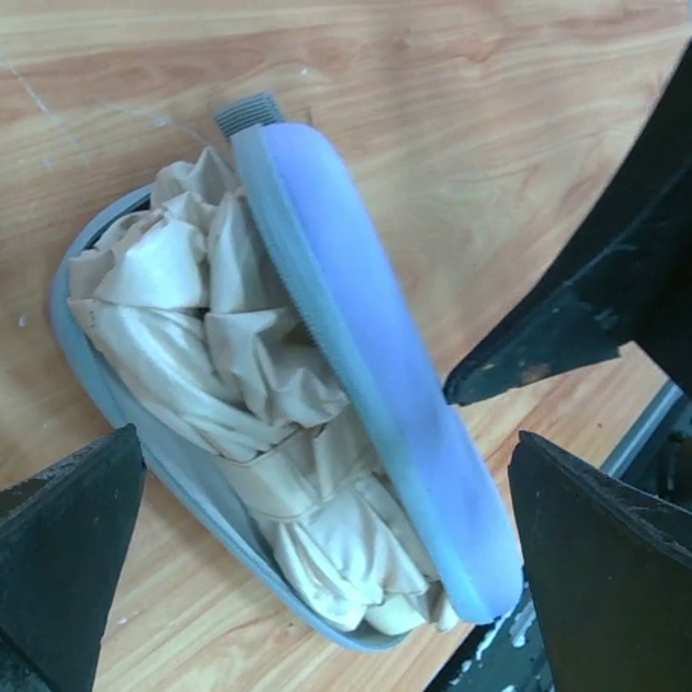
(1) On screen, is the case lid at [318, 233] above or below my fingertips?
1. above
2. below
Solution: 1.
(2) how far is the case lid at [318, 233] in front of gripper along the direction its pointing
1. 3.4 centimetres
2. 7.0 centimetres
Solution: 1.
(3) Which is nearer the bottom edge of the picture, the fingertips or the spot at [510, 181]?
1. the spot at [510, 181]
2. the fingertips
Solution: 2.
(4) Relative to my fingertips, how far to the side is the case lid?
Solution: 0.2 centimetres to the left.
